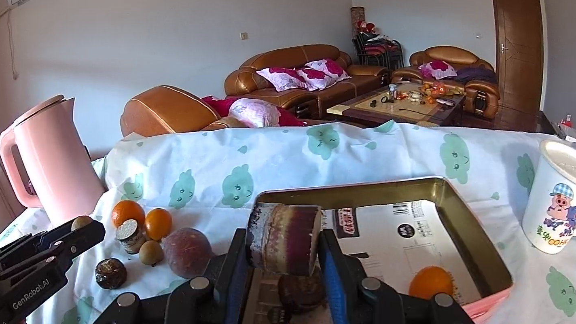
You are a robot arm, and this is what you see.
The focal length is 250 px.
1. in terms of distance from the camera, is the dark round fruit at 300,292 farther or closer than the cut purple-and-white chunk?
farther
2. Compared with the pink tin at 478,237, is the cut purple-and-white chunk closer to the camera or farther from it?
closer
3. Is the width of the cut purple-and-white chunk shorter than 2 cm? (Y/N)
N
